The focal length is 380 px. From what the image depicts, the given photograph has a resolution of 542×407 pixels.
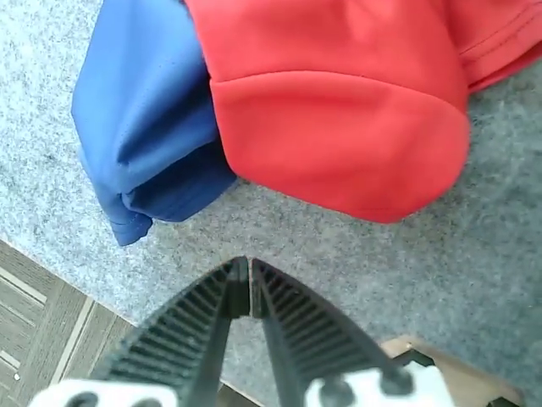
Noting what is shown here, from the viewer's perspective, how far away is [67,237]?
0.279m

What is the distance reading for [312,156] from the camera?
0.502ft

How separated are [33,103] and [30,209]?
7.8cm

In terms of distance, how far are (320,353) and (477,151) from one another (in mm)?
175

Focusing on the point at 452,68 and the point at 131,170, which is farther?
the point at 452,68

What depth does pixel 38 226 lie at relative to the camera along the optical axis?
11.20 inches

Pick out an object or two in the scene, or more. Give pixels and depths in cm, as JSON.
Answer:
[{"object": "blue shirt", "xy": [140, 119], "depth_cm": 13.1}, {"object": "red shirt", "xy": [340, 111], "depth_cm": 14.7}, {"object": "floor", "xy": [33, 330], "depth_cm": 120.7}]

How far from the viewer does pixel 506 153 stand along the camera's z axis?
210 millimetres

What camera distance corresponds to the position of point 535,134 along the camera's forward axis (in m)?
0.206

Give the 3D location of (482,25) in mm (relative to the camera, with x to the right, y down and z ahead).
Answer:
(107, -90, 192)

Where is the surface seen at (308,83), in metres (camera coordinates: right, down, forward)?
(0.014, -0.043, 0.137)

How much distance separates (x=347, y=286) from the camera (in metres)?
0.234

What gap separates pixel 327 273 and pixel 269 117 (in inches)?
5.01

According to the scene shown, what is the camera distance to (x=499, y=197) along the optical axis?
8.35 inches

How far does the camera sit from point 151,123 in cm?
13.4

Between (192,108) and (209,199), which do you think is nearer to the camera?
(192,108)

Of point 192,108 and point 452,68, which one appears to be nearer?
point 192,108

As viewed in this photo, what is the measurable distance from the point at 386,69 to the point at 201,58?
7.1cm
